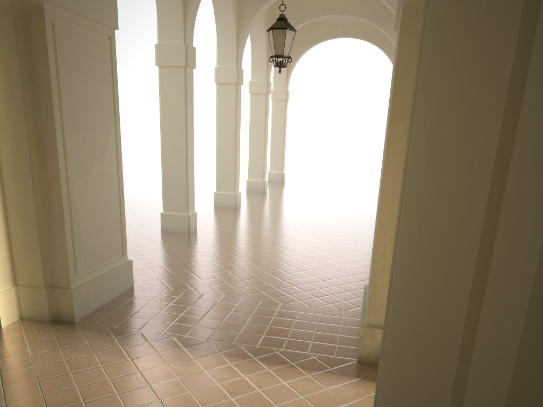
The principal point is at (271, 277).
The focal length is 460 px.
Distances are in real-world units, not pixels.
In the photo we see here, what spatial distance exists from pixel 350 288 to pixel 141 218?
688cm

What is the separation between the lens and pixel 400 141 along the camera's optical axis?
175 inches

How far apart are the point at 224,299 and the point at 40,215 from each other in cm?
265

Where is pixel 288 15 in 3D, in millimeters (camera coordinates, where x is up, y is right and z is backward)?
(9048, 576, -16001)

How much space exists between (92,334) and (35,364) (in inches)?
32.4

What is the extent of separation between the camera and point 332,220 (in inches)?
516

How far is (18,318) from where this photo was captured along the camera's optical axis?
585 cm

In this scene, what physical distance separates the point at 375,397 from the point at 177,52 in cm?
967

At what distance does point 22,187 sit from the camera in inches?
211

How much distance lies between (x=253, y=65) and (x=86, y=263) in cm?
1309

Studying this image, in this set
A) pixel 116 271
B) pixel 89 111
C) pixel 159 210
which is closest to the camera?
pixel 89 111

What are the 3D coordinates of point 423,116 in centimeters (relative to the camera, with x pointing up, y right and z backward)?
(37, 35, -107)

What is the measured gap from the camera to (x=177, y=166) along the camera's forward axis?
10415 mm

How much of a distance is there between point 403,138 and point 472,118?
4.22 m

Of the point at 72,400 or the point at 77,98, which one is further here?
the point at 77,98

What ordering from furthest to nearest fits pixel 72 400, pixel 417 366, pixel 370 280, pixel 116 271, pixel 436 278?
pixel 116 271
pixel 370 280
pixel 72 400
pixel 417 366
pixel 436 278

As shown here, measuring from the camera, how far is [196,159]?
33.0 metres

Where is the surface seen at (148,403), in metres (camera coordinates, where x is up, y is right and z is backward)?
(-1.15, -1.12, -4.23)

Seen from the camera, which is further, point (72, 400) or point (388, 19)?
point (388, 19)

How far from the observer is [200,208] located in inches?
555

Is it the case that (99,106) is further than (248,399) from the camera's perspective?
Yes

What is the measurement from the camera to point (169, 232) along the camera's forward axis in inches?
424

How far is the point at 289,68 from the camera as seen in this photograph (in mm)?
20069
